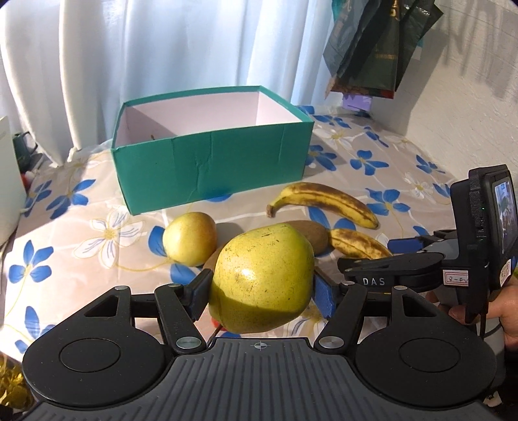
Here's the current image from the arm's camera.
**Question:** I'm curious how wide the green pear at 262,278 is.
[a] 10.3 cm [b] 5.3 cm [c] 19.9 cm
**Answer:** [b] 5.3 cm

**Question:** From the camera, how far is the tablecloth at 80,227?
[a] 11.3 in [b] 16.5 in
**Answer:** [a] 11.3 in

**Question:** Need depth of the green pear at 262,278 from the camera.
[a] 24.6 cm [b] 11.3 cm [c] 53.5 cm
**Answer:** [b] 11.3 cm

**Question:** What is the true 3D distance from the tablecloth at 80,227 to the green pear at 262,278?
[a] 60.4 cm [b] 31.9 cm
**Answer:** [b] 31.9 cm

